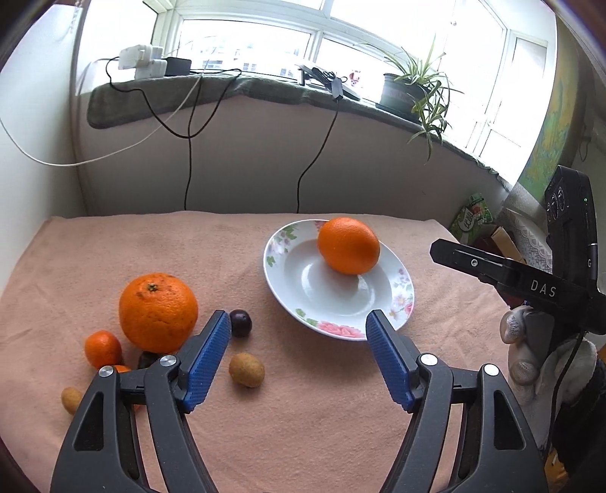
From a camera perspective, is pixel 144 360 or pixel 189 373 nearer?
pixel 189 373

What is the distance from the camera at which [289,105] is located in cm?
37.1

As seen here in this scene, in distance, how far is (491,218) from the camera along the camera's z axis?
2.186 ft

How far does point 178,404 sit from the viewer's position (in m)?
0.06

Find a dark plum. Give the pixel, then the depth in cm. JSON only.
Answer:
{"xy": [241, 322], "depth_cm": 19.6}

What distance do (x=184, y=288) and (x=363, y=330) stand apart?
0.17 m

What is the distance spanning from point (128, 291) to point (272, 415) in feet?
0.50

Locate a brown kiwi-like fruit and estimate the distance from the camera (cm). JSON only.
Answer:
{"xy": [246, 370], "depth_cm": 15.9}

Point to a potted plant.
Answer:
[409,91]

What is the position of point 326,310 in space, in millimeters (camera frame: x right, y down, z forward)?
(29, 61, 240)

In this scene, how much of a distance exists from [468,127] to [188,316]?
7.470ft

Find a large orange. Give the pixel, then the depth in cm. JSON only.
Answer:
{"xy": [349, 245], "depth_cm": 25.1}

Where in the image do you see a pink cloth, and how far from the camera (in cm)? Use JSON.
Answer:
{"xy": [303, 436], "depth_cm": 14.2}

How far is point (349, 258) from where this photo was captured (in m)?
0.25

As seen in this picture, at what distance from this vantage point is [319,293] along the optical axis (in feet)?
0.84

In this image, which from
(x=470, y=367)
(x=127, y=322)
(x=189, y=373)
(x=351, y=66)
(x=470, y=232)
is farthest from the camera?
(x=351, y=66)

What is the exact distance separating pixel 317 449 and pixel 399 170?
2.001 ft

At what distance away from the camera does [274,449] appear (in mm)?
129

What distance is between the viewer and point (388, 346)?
0.09 meters

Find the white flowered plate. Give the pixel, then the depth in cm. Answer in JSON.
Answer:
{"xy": [292, 288], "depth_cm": 24.2}

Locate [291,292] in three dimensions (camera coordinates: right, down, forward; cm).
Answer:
(-0.7, 4.1, 23.4)

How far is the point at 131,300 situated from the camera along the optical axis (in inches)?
5.57

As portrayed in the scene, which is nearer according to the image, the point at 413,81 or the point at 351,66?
the point at 413,81
